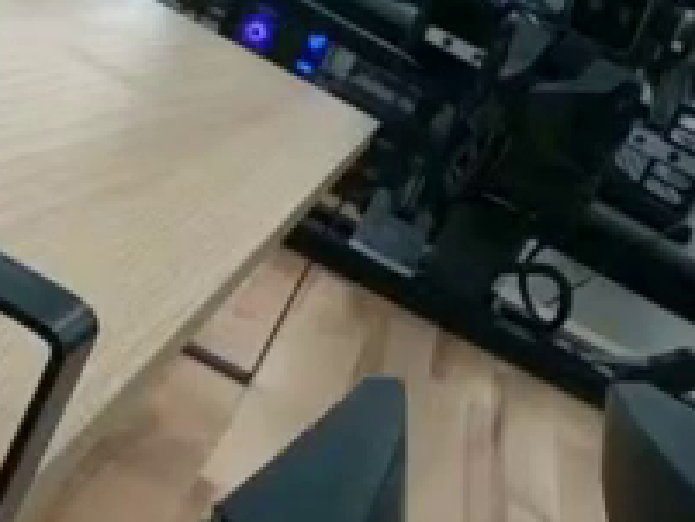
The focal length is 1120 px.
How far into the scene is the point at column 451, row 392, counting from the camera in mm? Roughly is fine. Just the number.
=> 568
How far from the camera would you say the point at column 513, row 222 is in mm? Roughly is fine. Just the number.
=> 778
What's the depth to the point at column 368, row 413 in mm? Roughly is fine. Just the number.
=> 98
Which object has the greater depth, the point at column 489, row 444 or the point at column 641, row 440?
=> point at column 489, row 444
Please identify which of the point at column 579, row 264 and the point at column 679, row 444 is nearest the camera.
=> point at column 679, row 444
